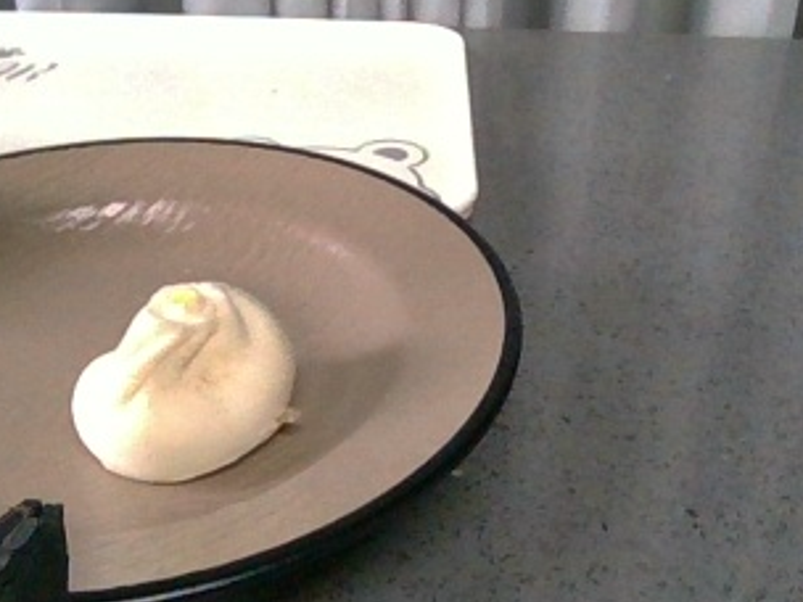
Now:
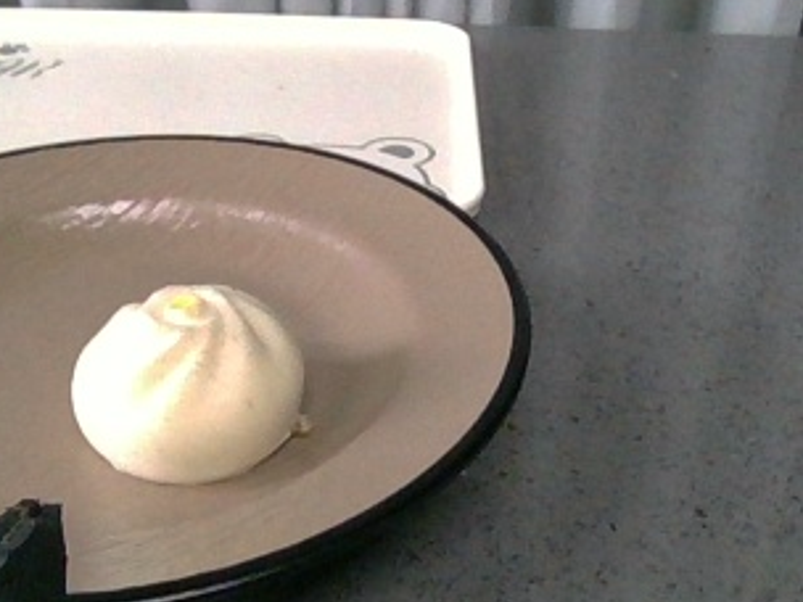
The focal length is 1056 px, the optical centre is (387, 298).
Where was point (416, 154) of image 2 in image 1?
[409, 156]
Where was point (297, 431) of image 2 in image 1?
[287, 430]
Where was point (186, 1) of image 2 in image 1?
[181, 4]
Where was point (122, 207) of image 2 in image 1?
[116, 209]
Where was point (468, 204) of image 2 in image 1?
[461, 206]
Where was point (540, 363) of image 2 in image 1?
[531, 363]
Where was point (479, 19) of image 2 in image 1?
[474, 22]
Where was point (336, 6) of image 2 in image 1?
[332, 9]
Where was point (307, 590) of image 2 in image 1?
[300, 589]
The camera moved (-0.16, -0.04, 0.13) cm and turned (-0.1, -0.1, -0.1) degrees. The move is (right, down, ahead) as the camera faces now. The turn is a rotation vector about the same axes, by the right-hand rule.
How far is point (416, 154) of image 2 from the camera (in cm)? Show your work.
Same point in image 1: (409, 156)
Lens distortion: small
Corrected for the turn = (409, 156) rotated by (0.1, 0.1, 0.1) degrees = (411, 154)
Disparity in x = 411 - 416 = -5 px, too small to triangulate
Depth ~ 49.9 cm
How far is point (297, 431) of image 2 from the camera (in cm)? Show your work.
Same point in image 1: (287, 430)
Lens distortion: small
Corrected for the turn = (287, 430) rotated by (0.1, 0.1, 0.1) degrees = (289, 428)
Disparity in x = 289 - 297 = -8 px, too small to triangulate
Depth ~ 27.6 cm
